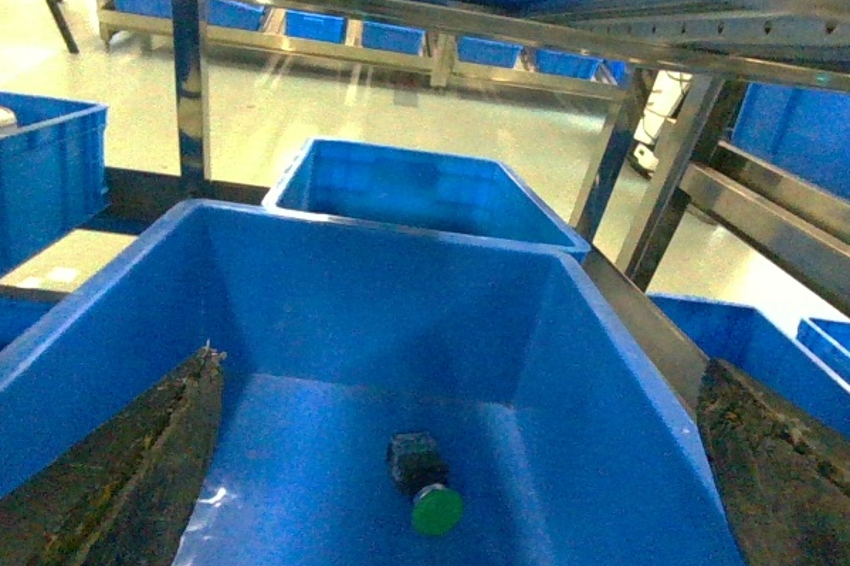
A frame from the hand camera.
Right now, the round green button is 34.9 cm from the gripper tips.
